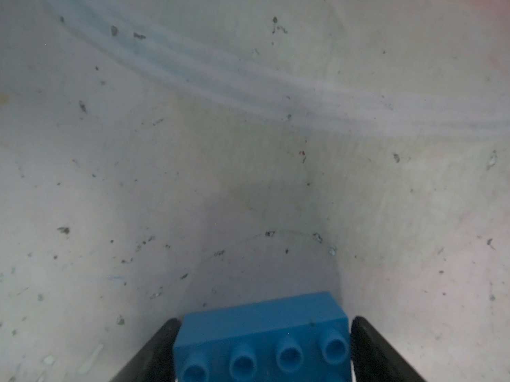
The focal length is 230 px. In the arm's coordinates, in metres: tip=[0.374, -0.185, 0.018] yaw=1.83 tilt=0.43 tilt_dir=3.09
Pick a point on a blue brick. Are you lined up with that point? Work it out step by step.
Blue brick: at (264, 340)
Where the gripper would land: (265, 321)
Gap right in the image ≈ -0.003 m
Gap up in the image ≈ 0.002 m
Image right, in the arm's axes = (cos(yaw), sin(yaw)) = (cos(1.83), sin(1.83)) = (-0.256, 0.967)
Image up, in the arm's axes = (-sin(yaw), cos(yaw)) = (-0.967, -0.256)
Move = gap right * image right + gap up * image up = -0.003 * (-0.256, 0.967) + 0.002 * (-0.967, -0.256) = (-0.001, -0.003) m
Goal = tip + move = (0.374, -0.185) + (-0.001, -0.003) = (0.373, -0.188) m
Length of the move = sqrt((-0.001)^2 + (-0.003)^2) = 0.003 m
Lined up (within 0.02 m)? 0.003 < 0.02, so yes
